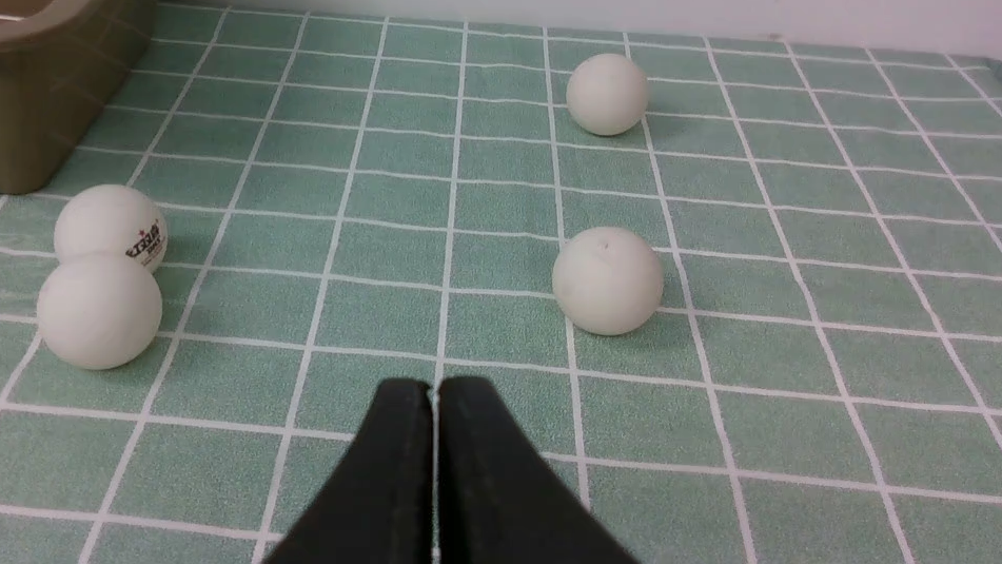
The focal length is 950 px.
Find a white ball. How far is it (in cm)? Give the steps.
Pixel: (609, 270)
Opposite edges: (552, 280), (663, 280)
Span in pixels = 663 - 552 = 111 px
Actual span ≈ 4.0 cm
Depth = focal length · actual span / span in pixels = 950 · 4.0 / 111 = 34.2 cm
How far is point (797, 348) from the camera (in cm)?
36.3
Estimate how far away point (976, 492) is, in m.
0.311
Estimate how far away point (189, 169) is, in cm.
44.0
